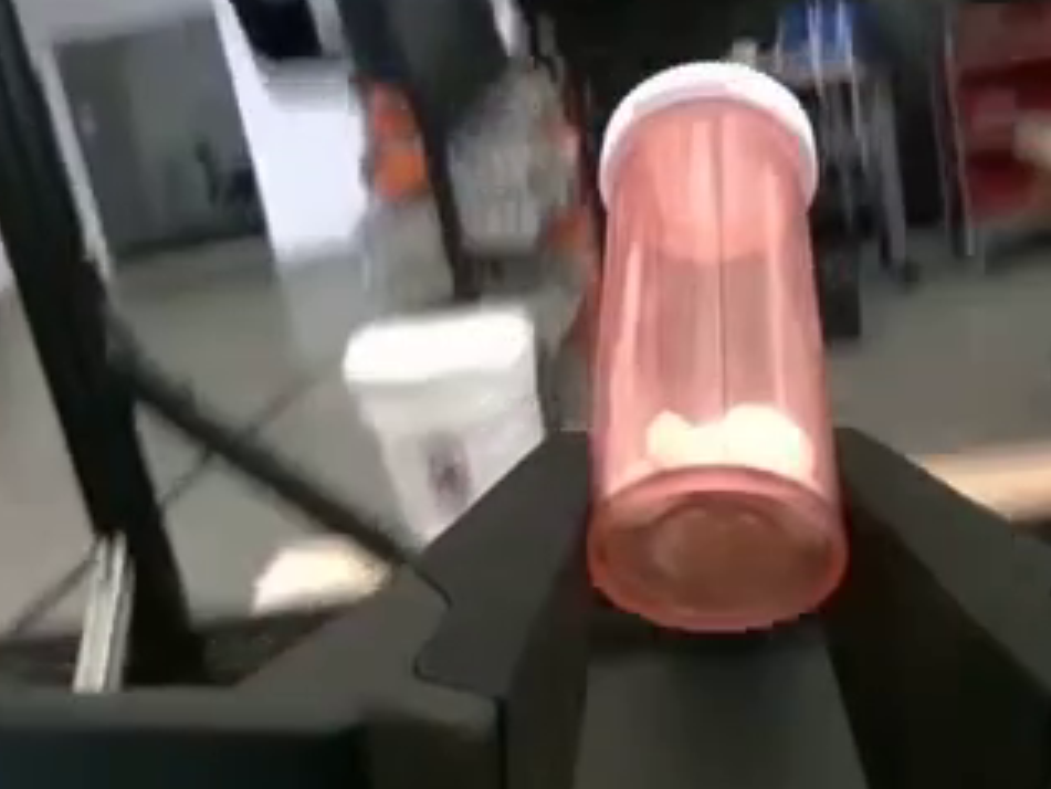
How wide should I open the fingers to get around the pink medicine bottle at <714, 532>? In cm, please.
2.2
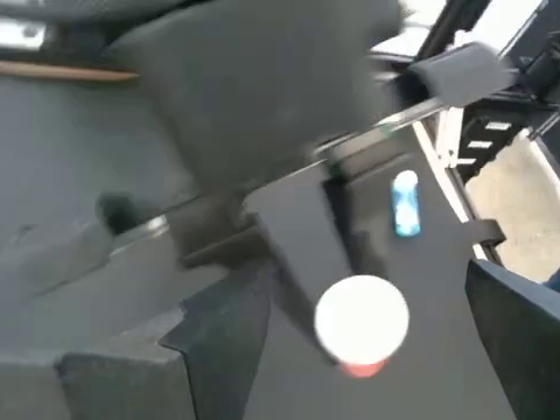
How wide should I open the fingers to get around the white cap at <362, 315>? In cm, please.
2.9
